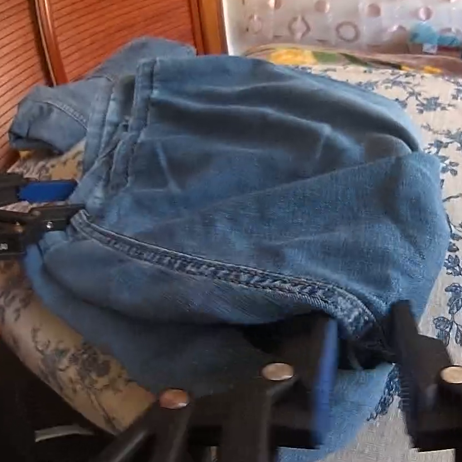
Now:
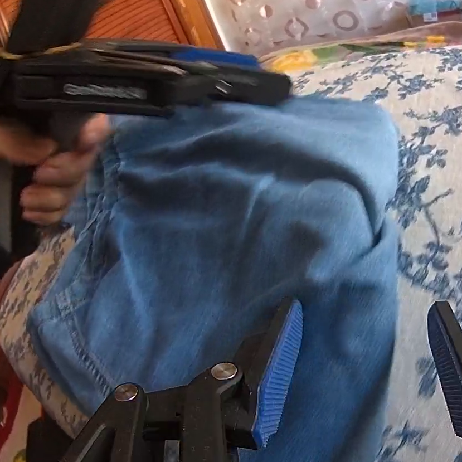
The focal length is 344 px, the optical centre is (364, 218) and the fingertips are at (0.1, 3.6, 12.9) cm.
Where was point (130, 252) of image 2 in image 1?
[162, 172]
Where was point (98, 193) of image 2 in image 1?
[120, 122]
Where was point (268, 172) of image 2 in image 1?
[324, 123]
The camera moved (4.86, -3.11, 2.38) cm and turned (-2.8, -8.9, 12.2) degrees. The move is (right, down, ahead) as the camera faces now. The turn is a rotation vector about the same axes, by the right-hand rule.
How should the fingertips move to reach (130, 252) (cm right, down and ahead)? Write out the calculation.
Match in image 1: (162, 172)
Lens distortion: too large to triangulate
Depth by eye: about 18.0 cm
Right of the camera: about -14.8 cm
Down from the camera: about 2.1 cm
From the fingertips = (right, down, depth) - fingertips = (-14.8, 2.1, 18.0) - (0.1, 3.6, 12.9) = (-14.9, -1.5, 5.1) cm
Would the fingertips close on that exact spot? no
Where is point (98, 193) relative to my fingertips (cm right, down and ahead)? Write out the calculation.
Match in image 1: (120, 122)
Lens distortion: too large to triangulate
Depth by eye: about 23.2 cm
Right of the camera: about -23.1 cm
Down from the camera: about -2.2 cm
From the fingertips = (right, down, depth) - fingertips = (-23.1, -2.2, 23.2) - (0.1, 3.6, 12.9) = (-23.2, -5.8, 10.3) cm
Would the fingertips close on that exact spot? no
